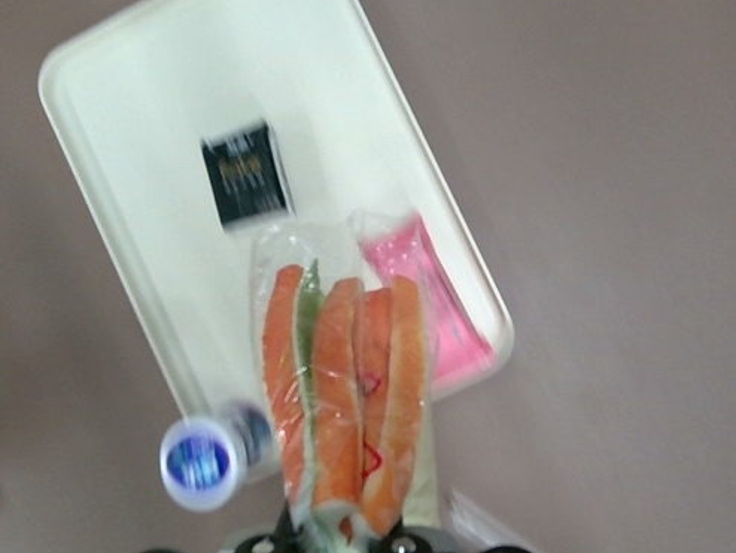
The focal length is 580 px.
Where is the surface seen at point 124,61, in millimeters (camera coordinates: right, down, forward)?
(-201, -177, 485)

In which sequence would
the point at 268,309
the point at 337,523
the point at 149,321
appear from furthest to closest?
the point at 149,321 → the point at 268,309 → the point at 337,523

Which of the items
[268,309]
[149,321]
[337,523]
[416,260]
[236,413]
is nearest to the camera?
[337,523]

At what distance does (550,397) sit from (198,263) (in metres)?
0.299

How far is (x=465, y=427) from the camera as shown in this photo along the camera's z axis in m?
0.441

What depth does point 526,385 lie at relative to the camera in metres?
0.436

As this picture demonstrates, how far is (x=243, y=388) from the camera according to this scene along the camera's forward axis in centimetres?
46.2

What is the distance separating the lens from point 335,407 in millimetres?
137

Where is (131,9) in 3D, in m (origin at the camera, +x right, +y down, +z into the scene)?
(-0.194, -0.220, 0.486)

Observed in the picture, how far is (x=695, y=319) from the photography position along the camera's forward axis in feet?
1.386

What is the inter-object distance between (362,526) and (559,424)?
34.7 centimetres

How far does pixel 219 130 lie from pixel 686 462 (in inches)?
17.62

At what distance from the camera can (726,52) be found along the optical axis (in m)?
0.427

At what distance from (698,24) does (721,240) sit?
0.540 ft

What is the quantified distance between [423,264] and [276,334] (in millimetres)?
275

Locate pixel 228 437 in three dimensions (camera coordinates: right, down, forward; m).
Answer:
(-0.092, 0.107, 0.379)

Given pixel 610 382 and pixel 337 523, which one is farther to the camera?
pixel 610 382

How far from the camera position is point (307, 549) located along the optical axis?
126 mm

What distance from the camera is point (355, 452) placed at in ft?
0.429

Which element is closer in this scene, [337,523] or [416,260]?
[337,523]

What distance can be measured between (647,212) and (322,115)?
10.32 inches

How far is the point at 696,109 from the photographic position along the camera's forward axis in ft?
1.404

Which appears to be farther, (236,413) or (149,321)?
(149,321)
